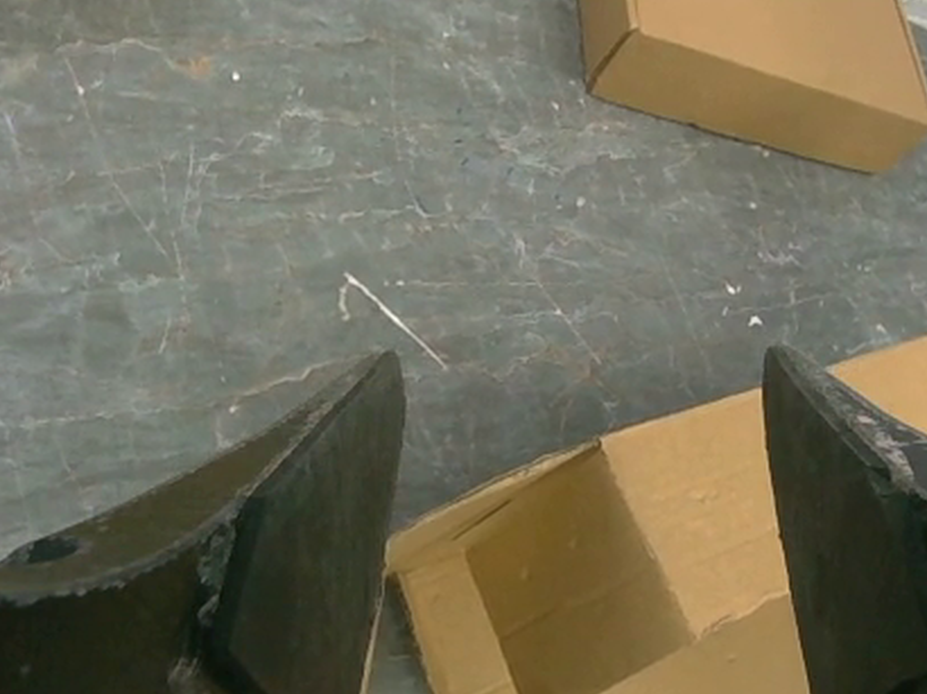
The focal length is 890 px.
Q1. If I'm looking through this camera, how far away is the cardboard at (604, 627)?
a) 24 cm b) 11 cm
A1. a

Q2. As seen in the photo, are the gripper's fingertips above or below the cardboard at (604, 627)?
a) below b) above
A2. b

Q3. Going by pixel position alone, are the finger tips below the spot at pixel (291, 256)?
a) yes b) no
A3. a

